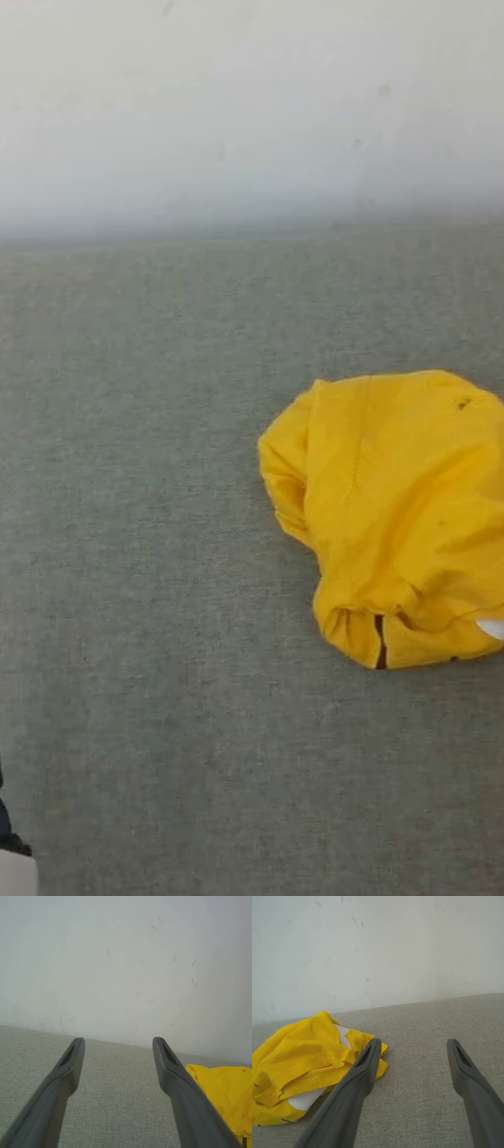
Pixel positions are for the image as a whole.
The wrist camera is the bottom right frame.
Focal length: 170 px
What is the distance between the spot at pixel (266, 1028) and the garment at (304, 1067), measured point to point?
=> About 352mm.
How do the garment at (304, 1067) and the spot at pixel (465, 1042) compare, which is closer to the camera?
=> I'd say the garment at (304, 1067).
Distance between the spot at pixel (465, 1042) and the spot at pixel (454, 974) please
=> Around 314mm.
Give the depth of the spot at pixel (254, 937) relative to the camera.
=> Depth: 539mm.
What's the range from the camera to the spot at pixel (266, 1028)?
=> Maybe 491mm.
